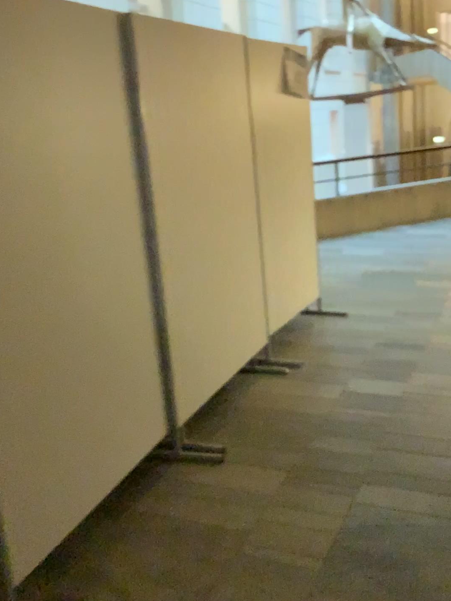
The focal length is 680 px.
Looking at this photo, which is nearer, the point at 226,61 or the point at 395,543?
the point at 395,543

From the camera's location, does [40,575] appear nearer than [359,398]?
Yes

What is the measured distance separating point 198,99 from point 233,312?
1159 millimetres

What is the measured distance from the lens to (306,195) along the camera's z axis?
191 inches

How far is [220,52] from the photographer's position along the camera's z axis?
3.53m

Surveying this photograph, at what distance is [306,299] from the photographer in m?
4.93

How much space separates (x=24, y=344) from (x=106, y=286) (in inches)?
20.8

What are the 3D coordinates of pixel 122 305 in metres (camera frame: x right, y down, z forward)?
(-0.41, 0.02, 2.73)

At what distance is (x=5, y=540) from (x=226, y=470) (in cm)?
112

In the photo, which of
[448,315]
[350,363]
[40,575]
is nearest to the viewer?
[40,575]

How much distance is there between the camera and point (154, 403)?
3019mm

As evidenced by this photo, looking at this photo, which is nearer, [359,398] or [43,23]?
[43,23]

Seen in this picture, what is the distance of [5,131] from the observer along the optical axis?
2039 millimetres

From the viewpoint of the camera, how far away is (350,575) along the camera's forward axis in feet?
7.45

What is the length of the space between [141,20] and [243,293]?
1639mm

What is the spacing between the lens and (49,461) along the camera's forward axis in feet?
7.52

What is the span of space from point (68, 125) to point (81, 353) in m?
0.81

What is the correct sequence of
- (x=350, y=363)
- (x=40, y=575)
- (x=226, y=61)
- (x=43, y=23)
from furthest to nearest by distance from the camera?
1. (x=350, y=363)
2. (x=226, y=61)
3. (x=40, y=575)
4. (x=43, y=23)

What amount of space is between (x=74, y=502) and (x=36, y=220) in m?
1.01

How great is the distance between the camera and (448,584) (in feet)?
7.18

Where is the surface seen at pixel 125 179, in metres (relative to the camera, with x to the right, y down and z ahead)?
(-0.40, -0.49, 2.73)

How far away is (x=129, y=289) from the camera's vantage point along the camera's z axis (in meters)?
2.77

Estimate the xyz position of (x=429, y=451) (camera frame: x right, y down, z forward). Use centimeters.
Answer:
(88, 65, 300)
